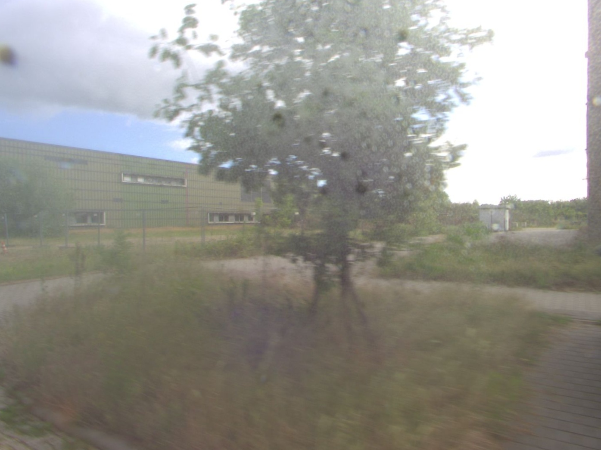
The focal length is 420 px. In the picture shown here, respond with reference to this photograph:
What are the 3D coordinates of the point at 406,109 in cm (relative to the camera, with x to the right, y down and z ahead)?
(91, -94, 354)

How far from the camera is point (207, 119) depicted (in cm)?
439

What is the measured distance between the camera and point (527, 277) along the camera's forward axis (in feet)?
26.5

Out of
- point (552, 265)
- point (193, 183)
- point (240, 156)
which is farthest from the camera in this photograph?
point (193, 183)

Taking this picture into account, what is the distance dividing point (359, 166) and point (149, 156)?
62.5 meters

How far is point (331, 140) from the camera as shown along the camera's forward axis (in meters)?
4.25

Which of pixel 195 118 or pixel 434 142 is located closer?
pixel 434 142

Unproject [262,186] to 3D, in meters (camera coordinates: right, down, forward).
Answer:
(-0.48, -0.47, 5.39)

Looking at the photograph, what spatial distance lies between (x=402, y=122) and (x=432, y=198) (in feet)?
2.87

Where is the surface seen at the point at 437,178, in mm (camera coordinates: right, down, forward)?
(1474, -478, 4459)

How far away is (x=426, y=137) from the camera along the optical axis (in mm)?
3533

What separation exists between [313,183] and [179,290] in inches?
99.4

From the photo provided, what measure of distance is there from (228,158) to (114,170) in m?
59.2

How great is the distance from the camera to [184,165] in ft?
221

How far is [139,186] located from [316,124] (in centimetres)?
6185

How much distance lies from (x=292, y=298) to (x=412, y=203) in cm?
295

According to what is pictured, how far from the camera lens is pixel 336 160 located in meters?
4.96

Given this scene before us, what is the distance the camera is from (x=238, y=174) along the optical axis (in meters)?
4.68

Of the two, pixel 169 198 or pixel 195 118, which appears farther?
pixel 169 198

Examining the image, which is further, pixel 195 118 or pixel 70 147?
pixel 70 147

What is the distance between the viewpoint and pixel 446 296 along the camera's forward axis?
6.21m

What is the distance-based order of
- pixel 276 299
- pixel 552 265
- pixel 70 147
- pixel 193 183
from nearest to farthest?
pixel 276 299, pixel 552 265, pixel 70 147, pixel 193 183

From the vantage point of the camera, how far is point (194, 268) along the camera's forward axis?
8.47m
